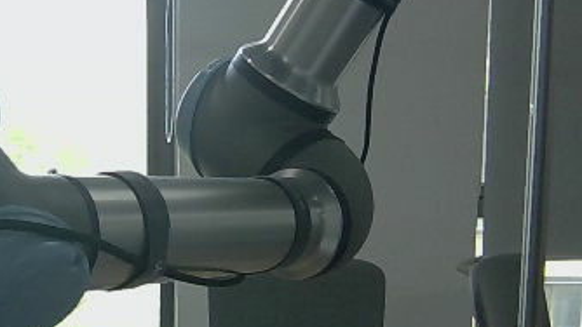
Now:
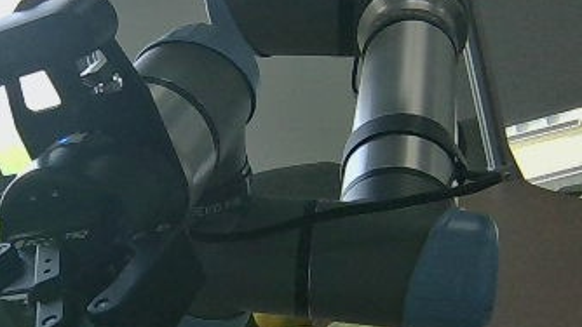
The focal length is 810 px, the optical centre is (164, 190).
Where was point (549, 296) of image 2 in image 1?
out of view
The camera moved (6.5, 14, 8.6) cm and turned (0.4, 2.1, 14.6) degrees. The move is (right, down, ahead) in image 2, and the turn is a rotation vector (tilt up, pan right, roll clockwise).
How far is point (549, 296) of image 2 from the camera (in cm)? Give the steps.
Same point in image 1: out of view, so can't triangulate
Depth by eye ≈ 77.3 cm
